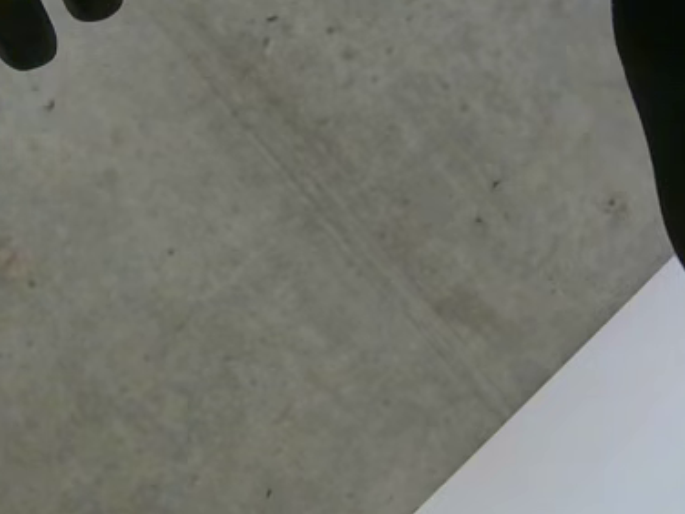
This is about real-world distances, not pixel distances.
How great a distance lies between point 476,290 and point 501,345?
0.183ft

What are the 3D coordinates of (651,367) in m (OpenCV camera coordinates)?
(0.230, 0.082, 0.549)

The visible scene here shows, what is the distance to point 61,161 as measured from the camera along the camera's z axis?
621 mm

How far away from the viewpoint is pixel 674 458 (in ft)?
1.411

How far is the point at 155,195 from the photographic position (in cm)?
63.3

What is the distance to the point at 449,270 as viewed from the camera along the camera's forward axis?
673 millimetres

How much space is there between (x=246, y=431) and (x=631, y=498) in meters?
0.323

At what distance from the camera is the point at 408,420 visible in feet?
2.149

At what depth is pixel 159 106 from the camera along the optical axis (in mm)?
640

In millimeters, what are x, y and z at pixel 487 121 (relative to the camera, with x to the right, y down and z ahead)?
(139, -131, 692)

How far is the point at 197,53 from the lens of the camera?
25.59 inches

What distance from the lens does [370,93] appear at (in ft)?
2.211

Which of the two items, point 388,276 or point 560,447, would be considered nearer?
point 560,447

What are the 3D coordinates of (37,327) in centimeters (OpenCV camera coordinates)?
(-26.4, 6.1, 60.7)

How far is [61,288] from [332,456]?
280mm

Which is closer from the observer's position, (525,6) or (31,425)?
(31,425)

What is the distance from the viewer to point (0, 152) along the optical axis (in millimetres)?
613

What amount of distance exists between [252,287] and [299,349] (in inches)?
2.75

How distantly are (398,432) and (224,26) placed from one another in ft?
1.333

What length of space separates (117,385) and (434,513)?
29.2 centimetres

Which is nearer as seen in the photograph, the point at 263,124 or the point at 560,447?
the point at 560,447
